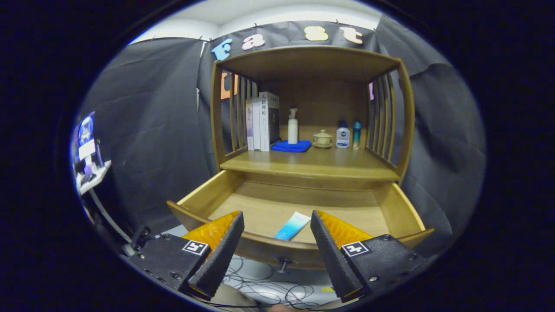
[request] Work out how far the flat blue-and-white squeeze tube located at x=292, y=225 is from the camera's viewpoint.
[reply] around 0.30 meters
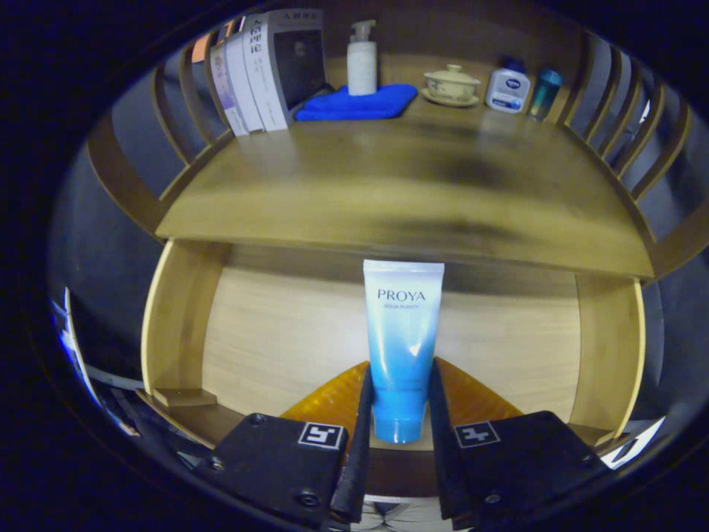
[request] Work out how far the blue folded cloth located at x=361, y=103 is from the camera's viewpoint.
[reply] around 0.23 meters
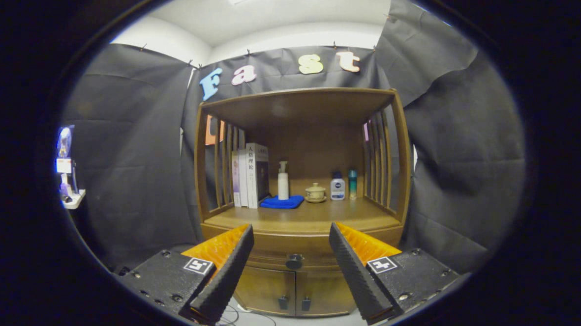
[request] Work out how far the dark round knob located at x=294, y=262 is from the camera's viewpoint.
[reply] around 0.30 meters
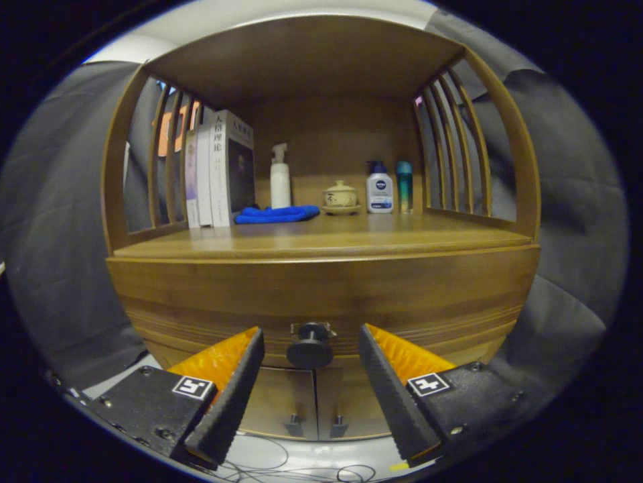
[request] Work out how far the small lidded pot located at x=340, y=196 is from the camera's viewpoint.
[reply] around 0.44 meters
